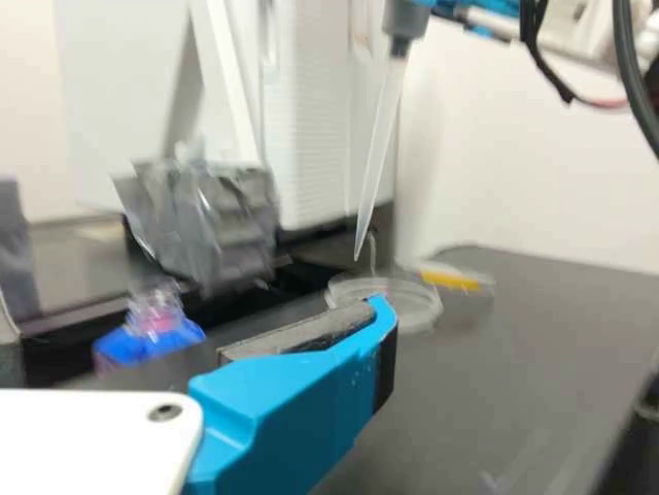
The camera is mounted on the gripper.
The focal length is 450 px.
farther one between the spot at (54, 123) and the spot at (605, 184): spot at (54, 123)
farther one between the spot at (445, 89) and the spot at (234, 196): spot at (445, 89)
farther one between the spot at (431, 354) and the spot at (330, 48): spot at (330, 48)
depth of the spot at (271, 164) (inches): 20
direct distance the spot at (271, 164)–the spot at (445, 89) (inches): 14
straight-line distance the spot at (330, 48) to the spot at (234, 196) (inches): 9
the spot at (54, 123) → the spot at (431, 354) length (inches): 37
